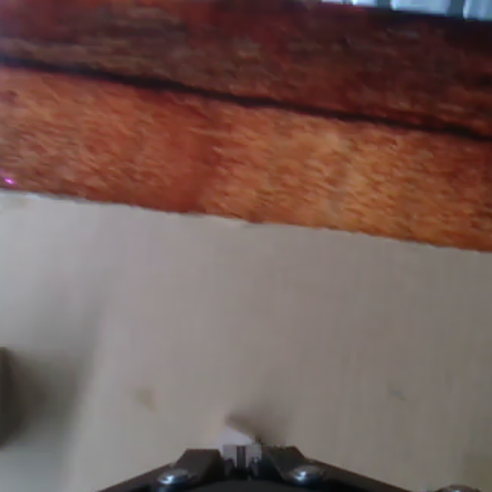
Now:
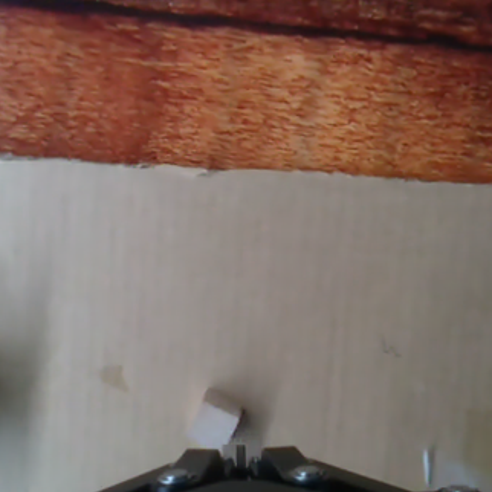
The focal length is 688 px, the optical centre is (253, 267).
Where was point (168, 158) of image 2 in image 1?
[216, 210]
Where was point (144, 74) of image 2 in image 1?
[203, 141]
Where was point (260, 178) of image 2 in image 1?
[293, 232]
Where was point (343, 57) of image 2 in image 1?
[371, 138]
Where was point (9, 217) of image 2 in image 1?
[75, 250]
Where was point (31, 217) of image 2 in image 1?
[93, 252]
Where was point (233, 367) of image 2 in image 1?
[255, 398]
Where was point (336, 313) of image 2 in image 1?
[352, 357]
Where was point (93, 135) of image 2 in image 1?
[155, 187]
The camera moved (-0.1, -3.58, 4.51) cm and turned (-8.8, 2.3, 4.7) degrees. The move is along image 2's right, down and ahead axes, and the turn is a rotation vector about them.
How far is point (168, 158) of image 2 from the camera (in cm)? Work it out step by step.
Match in image 1: (216, 210)
Lens distortion: small
Without the rotation = (216, 210) rotated by (8.8, -2.3, -4.7) degrees = (178, 106)
Disparity in y = 106 - 158 = -52 px
Pixels from centre = 106 - 267 = -161 px
Depth = (focal length * move down - pixels from centre * move ahead) / disparity = (688 * (-3.58) - (-161) * 4.51) / (-52) = (-2463.04 - (-726.11)) / (-52) = -1736.93 / (-52) = 33.4 cm
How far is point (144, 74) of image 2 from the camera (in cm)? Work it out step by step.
Match in image 1: (203, 141)
Lens distortion: small
Without the rotation = (203, 141) rotated by (8.8, -2.3, -4.7) degrees = (157, 33)
Disparity in y = 33 - 74 = -41 px
Pixels from centre = 33 - 267 = -234 px
Depth = (focal length * move down - pixels from centre * move ahead) / disparity = (688 * (-3.58) - (-234) * 4.51) / (-41) = (-2463.04 - (-1055.34)) / (-41) = -1407.7 / (-41) = 34.3 cm
